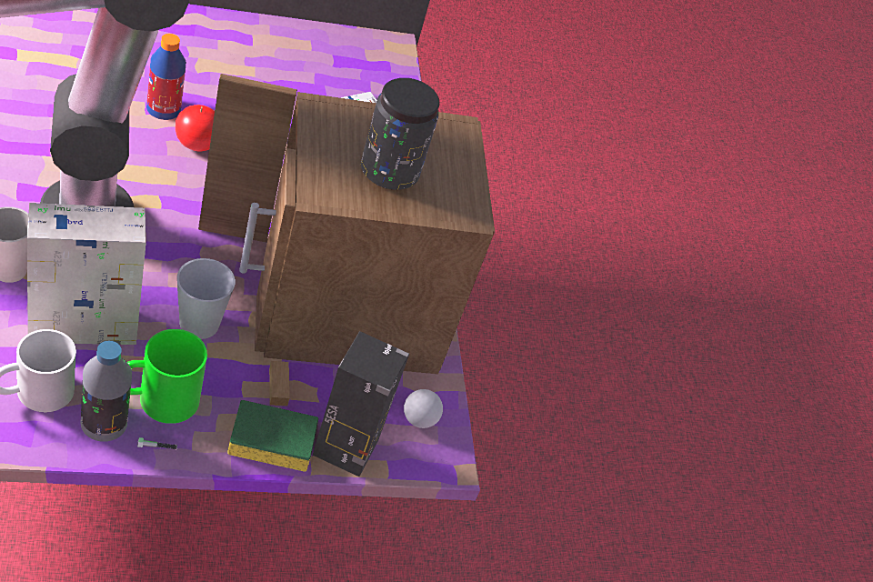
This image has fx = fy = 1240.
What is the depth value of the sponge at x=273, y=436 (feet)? about 5.6 ft
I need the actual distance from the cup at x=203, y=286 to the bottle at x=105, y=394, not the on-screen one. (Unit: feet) about 0.9 ft
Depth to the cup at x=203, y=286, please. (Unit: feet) about 6.0 ft
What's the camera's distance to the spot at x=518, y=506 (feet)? about 8.6 ft
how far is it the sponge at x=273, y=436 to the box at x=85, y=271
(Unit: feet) about 1.1 ft
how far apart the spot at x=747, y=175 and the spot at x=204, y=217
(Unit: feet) about 6.8 ft
